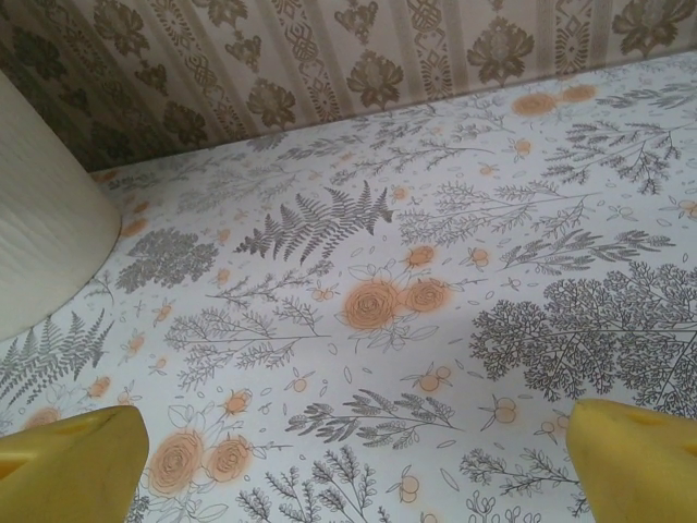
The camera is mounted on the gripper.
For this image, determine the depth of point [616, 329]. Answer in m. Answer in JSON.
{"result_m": 0.252}
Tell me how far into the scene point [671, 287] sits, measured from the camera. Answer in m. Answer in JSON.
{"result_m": 0.258}
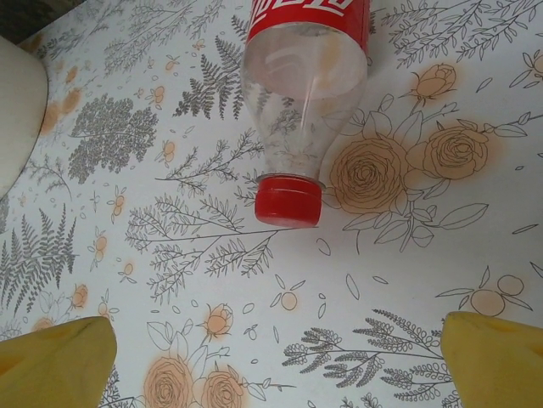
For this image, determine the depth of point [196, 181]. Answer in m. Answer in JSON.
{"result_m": 0.229}
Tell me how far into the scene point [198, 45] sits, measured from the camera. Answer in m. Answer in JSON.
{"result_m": 0.266}
